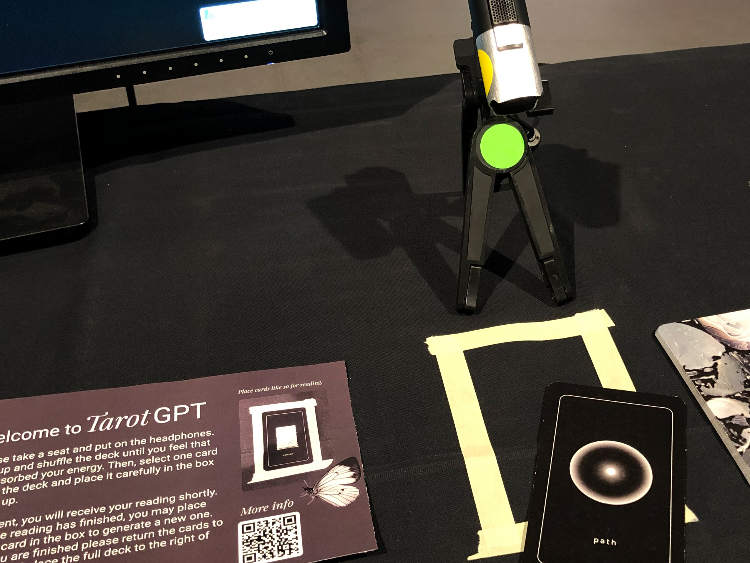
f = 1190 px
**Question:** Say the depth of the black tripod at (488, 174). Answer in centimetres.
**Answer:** Around 63 cm.

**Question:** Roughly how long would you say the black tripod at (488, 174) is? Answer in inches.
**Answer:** Around 6 in.

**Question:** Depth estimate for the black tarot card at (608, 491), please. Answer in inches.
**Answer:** Around 22 in.

